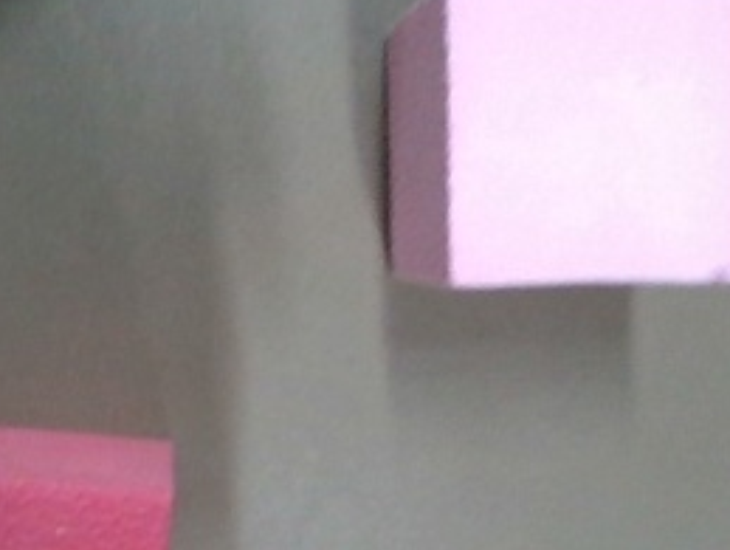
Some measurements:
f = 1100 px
Question: how far is the surface at 345,393 from the surface at 94,379 in real life
Answer: 6.3 cm.

Question: Is the surface at 525,241 less than 30 cm out from the lens?
Answer: Yep.

Question: 60 cm — is the surface at 319,444 closer than that to the camera?
Answer: Yep.

Question: Please compute the straight-line distance between the surface at 525,241 and the surface at 675,159.
Answer: 3.4 cm.

Question: Looking at this photo, what's the depth of the surface at 675,159?
Answer: 22.5 cm.

Question: the surface at 94,379 further than 50 cm from cam
Answer: Nope.

